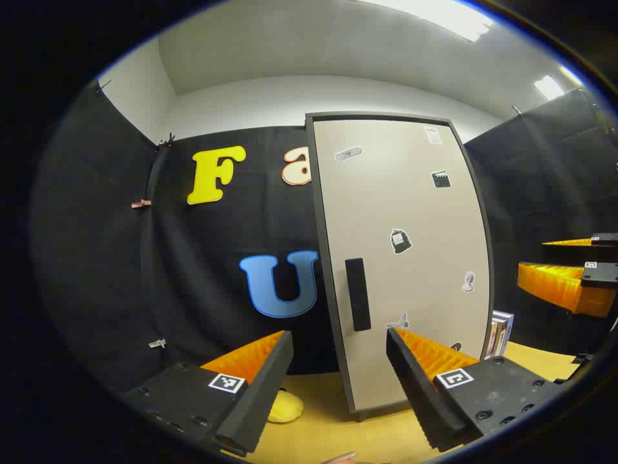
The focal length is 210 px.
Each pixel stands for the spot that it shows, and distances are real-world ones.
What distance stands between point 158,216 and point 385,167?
3.270ft

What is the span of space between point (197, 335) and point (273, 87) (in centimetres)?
176.2

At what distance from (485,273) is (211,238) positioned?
37.45 inches

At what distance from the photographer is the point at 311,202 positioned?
35.19 inches

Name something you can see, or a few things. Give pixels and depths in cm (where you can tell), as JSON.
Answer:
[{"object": "wooden table", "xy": [335, 432]}, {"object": "dark vertical handle", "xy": [358, 294], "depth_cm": 32.0}, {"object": "cabinet door", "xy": [403, 258], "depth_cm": 34.2}, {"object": "yellow coaster", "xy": [285, 407]}]

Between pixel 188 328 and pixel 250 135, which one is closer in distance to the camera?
pixel 188 328

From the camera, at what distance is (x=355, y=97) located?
1154mm

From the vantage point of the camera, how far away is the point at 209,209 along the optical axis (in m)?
0.848

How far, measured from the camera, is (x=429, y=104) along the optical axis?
117.5 centimetres

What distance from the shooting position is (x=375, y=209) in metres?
0.362

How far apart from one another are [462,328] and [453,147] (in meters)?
0.478

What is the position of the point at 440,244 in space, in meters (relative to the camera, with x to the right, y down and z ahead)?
(0.250, 0.027, 0.338)

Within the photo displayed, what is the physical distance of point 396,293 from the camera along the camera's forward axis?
334 mm

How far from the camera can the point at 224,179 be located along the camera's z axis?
0.888 meters

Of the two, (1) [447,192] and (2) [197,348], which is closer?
(1) [447,192]

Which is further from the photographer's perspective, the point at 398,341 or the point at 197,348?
the point at 197,348

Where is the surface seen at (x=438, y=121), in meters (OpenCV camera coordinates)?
(0.319, -0.328, 0.380)

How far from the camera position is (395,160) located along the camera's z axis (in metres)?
0.372
